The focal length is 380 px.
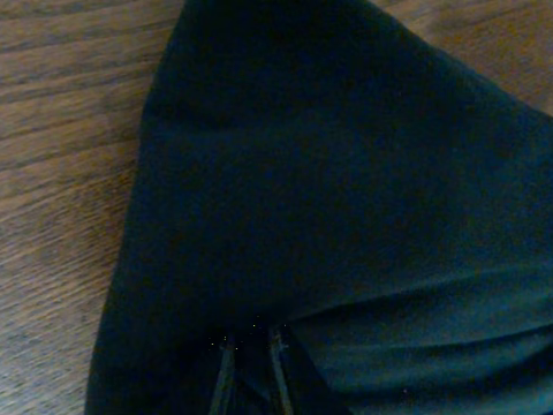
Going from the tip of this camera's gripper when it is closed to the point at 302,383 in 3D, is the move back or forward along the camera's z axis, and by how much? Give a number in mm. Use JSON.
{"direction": "back", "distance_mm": 31}

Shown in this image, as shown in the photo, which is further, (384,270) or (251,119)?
(384,270)

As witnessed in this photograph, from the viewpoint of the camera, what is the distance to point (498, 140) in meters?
0.146

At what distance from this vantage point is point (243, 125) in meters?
0.101

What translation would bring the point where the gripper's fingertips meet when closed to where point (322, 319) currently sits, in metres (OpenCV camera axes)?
(0.021, 0.002, 0.028)

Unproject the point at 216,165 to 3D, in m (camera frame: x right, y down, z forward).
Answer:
(-0.016, -0.011, 0.099)

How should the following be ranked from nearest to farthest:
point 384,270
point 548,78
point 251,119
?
point 251,119
point 384,270
point 548,78

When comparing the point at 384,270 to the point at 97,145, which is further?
the point at 384,270

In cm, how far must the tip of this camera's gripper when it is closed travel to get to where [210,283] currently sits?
2.0

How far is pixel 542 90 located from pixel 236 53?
0.135m

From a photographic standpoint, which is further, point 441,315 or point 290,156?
point 441,315

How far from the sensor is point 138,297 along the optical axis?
9.5 centimetres

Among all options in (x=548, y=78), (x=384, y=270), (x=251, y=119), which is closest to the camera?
(x=251, y=119)

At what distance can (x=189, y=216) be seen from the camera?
3.89 inches

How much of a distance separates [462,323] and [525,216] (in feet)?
0.173

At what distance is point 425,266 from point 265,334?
0.205ft

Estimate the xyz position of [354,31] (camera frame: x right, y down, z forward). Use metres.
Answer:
(0.022, -0.051, 0.110)

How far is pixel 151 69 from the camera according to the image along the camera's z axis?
0.092m

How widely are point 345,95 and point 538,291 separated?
0.433 ft

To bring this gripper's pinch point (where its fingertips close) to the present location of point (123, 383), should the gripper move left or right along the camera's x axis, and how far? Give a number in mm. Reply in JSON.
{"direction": "left", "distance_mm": 34}

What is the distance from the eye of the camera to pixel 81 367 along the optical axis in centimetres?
9.4

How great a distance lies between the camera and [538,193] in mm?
162

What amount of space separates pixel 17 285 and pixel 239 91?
0.073 meters

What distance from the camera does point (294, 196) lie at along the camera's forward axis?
113 mm

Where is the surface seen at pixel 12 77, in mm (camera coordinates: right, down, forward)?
(-59, -29, 79)

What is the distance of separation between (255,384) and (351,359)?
0.120ft

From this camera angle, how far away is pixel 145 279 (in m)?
0.095
